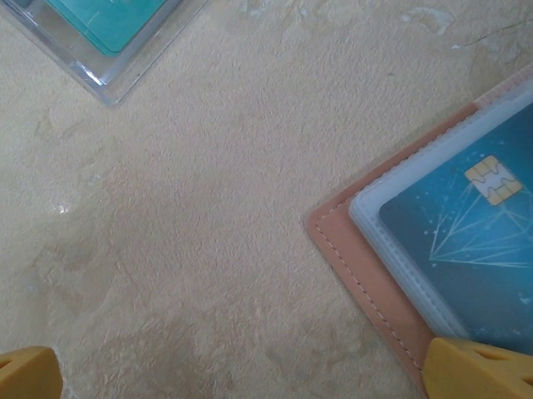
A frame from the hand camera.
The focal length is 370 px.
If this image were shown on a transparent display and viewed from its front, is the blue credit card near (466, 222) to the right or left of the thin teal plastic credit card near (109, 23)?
right
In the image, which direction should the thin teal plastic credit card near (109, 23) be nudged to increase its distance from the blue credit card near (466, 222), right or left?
left
